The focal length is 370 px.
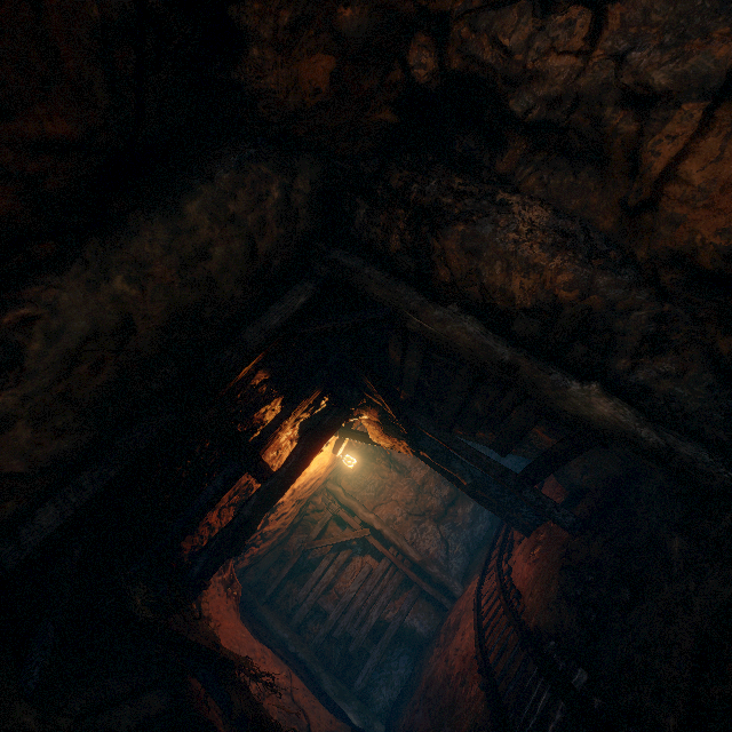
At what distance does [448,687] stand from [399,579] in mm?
3881

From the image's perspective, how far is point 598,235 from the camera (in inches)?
123

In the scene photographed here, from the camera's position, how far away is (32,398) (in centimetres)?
276

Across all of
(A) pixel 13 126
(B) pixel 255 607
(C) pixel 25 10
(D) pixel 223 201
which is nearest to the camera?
(C) pixel 25 10

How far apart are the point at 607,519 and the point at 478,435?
2152mm

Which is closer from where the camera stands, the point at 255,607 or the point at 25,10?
the point at 25,10

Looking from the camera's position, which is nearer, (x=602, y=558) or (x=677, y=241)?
(x=677, y=241)

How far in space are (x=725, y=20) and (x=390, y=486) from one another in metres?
11.0

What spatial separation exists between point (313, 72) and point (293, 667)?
11065 millimetres

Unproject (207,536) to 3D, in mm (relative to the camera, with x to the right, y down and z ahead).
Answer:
(-2590, 2796, 5984)

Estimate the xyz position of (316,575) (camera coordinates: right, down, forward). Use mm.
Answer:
(-1346, 5676, 9898)

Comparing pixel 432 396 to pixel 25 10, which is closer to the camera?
pixel 25 10

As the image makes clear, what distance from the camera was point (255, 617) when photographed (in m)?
9.50

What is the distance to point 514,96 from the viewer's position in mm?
3070

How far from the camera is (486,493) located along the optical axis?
6812 mm

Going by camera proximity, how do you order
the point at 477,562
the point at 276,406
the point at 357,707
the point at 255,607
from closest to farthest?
the point at 276,406, the point at 357,707, the point at 255,607, the point at 477,562

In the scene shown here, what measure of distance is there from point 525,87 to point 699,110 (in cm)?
125

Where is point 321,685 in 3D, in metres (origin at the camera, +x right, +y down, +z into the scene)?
(-1.03, 7.45, 8.53)

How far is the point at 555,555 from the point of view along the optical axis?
4.96m

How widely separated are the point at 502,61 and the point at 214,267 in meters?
3.00

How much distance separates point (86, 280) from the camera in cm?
291

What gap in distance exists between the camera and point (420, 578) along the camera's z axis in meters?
9.69

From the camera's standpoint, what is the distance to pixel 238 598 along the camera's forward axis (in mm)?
7477
